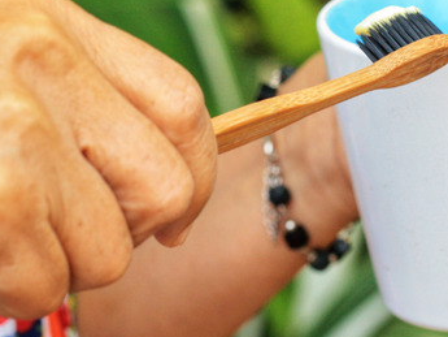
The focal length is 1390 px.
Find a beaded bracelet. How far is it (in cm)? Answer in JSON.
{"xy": [283, 199], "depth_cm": 48.4}
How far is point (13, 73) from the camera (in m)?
0.322
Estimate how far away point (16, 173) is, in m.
0.318
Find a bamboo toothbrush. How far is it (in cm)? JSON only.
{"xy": [388, 69], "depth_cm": 36.6}
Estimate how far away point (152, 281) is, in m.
0.491
